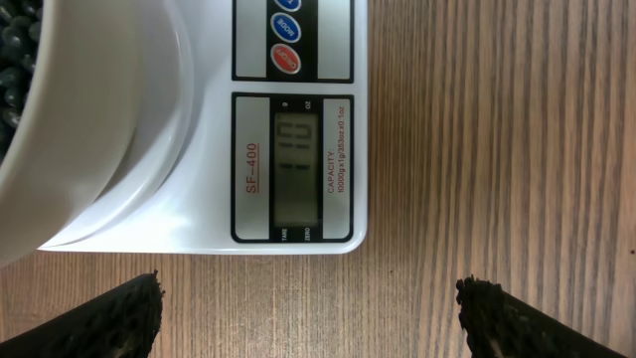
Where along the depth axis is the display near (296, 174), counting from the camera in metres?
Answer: 0.147m
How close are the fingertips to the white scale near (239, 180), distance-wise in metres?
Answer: 0.070m
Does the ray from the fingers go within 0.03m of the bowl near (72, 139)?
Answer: no
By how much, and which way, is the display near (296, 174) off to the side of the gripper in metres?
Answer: left 0.010m
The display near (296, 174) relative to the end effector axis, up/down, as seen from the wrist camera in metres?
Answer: up 0.009m
